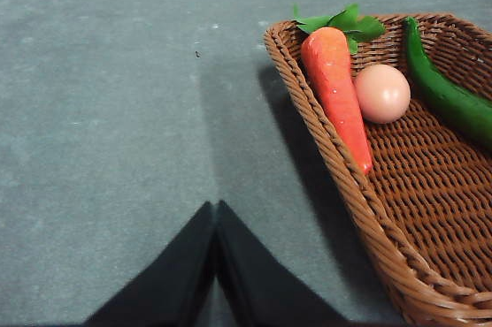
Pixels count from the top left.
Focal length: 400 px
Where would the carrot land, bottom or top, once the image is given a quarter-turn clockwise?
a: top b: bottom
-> b
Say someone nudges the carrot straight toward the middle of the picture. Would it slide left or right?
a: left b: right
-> a
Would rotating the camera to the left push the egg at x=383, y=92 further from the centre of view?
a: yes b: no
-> a
